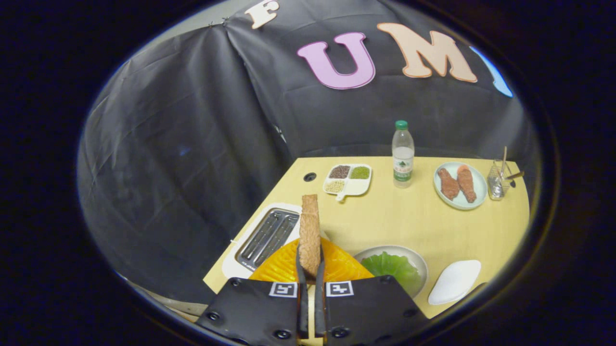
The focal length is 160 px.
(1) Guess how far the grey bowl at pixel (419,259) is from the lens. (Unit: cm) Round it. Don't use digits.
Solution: twenty-three centimetres
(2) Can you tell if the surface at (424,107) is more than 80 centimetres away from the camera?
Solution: no
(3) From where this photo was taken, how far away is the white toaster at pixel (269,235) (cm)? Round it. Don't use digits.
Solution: twenty-six centimetres
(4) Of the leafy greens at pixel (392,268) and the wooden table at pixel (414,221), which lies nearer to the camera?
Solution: the leafy greens
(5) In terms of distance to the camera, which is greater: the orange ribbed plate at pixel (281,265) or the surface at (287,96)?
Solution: the surface at (287,96)
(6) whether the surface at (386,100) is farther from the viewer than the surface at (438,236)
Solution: yes
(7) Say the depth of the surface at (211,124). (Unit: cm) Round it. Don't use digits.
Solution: fifty-five centimetres
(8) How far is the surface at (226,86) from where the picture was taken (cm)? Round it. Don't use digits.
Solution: fifty-two centimetres
